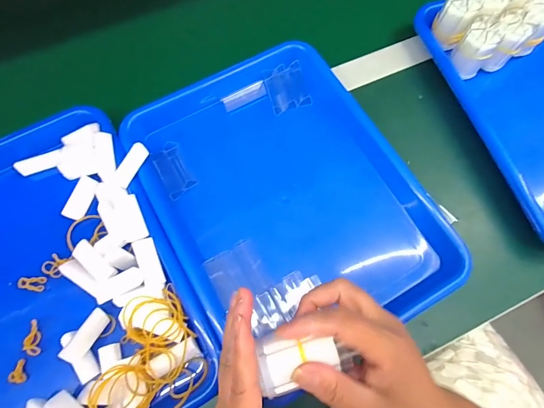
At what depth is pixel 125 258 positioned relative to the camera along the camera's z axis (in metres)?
0.326

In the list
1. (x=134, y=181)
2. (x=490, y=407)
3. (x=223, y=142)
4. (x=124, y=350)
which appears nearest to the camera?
(x=124, y=350)

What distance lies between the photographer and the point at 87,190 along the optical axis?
1.211ft

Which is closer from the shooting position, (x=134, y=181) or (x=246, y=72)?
(x=134, y=181)

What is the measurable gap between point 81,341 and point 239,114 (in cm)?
28.3

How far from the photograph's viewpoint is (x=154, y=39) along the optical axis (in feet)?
1.773

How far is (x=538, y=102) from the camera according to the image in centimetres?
45.6

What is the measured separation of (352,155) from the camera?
0.389 meters

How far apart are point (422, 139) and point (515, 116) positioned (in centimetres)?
16.2

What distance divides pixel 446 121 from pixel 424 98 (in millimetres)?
40

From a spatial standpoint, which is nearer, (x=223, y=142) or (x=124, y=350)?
(x=124, y=350)

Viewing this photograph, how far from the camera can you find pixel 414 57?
0.442 metres

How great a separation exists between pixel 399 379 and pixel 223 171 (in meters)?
0.274

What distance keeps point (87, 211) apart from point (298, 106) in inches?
10.35

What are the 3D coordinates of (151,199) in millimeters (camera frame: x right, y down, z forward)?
(-122, -4, 354)

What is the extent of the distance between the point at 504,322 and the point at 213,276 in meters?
1.258

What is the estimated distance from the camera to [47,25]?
1449mm

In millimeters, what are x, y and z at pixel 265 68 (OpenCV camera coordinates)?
(-8, -164, 415)

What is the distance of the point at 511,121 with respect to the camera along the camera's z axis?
0.473 metres

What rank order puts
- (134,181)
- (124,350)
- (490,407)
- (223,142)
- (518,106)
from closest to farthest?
(124,350)
(134,181)
(223,142)
(518,106)
(490,407)

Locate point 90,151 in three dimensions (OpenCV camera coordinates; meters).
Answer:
(-0.194, -0.057, 0.373)

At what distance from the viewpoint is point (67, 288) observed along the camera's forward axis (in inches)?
13.52

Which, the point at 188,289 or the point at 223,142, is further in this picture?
the point at 223,142
